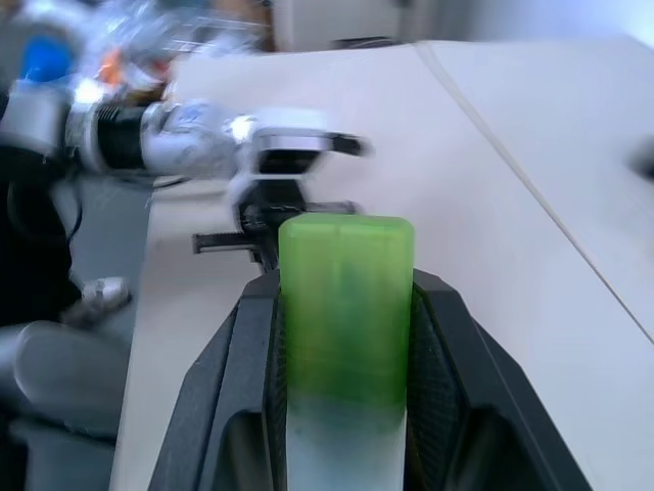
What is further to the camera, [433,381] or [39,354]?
[39,354]

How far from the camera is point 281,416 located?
0.068 m

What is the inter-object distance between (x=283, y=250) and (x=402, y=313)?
27 mm

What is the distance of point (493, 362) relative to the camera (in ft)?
0.210

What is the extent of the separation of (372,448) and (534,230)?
1.189ft

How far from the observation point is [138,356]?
0.294 meters

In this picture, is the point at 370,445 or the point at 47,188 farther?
the point at 47,188

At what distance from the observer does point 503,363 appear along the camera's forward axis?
6.4cm

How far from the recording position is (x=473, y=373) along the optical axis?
6.2cm

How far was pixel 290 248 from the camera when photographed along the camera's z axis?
0.265 feet

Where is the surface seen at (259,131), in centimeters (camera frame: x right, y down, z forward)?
(-4.1, -7.5, 26.2)

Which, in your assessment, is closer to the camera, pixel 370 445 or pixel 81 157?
pixel 370 445

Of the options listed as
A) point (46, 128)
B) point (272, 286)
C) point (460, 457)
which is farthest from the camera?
point (46, 128)

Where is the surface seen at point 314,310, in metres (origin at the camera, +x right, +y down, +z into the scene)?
(-0.001, 0.013, 0.081)

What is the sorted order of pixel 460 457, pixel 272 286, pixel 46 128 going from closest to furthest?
1. pixel 460 457
2. pixel 272 286
3. pixel 46 128

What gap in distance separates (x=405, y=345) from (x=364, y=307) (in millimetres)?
12

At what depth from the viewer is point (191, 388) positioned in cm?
6.2

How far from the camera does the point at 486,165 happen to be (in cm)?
45.3

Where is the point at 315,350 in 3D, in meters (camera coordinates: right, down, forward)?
(-0.001, 0.021, 0.082)

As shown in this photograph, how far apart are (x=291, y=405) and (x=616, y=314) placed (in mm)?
343

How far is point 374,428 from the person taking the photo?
8.3 cm

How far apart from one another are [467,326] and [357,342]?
0.84 inches
